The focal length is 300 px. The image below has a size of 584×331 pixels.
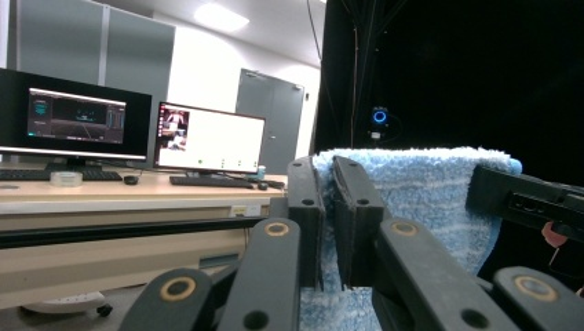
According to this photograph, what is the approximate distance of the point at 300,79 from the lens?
18.294 ft

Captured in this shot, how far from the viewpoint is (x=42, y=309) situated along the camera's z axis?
1.419 m

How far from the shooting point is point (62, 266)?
1.143 m

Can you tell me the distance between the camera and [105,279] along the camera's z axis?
4.064 ft

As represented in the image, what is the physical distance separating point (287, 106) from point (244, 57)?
3.809 ft

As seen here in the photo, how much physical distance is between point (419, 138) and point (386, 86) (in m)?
0.322

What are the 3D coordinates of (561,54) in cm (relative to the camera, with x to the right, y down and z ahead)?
(85.8, -35.5, 94.9)

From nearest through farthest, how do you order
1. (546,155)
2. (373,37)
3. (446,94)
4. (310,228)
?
(310,228), (546,155), (446,94), (373,37)

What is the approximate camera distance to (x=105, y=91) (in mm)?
1452

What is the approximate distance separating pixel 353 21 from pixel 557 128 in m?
0.893

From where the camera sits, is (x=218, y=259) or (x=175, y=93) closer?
(x=218, y=259)

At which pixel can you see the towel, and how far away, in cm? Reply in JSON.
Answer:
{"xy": [420, 192], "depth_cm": 14.6}

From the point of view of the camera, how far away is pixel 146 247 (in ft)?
4.333

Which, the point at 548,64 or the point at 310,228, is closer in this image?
the point at 310,228

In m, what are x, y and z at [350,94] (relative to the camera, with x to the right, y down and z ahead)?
(0.279, -0.343, 1.439)

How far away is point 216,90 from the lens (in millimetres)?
4643

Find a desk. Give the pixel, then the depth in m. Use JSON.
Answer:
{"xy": [137, 191], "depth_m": 1.277}

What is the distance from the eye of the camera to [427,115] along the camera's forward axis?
130.7cm

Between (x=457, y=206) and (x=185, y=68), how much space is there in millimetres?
4688
